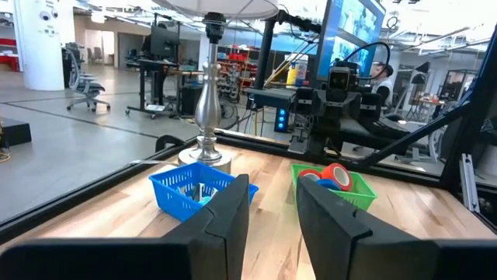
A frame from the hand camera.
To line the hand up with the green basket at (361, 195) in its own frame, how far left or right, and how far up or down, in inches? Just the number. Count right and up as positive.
[7.3, -7.2]
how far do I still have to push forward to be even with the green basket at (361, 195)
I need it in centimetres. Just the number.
28.9
